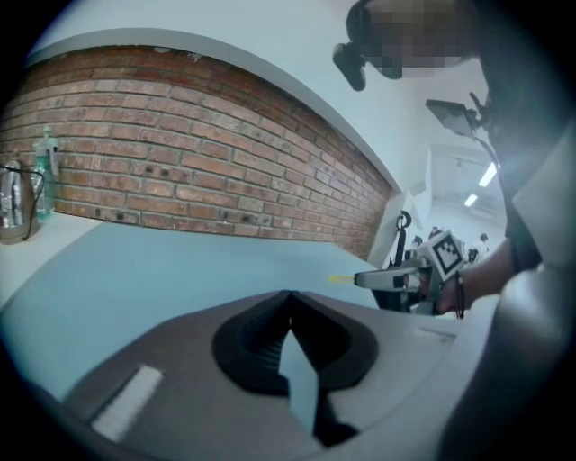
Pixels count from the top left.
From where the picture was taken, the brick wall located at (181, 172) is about 0.380 meters away.
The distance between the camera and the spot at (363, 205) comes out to 1.045 meters.
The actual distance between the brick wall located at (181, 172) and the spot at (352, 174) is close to 0.945 meters.
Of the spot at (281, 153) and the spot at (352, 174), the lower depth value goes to the spot at (281, 153).
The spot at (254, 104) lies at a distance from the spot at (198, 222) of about 0.507 meters.
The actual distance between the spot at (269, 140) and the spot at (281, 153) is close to 0.074 meters.
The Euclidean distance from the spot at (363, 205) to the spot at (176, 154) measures 1.212 meters.
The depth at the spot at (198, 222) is 0.463 meters.
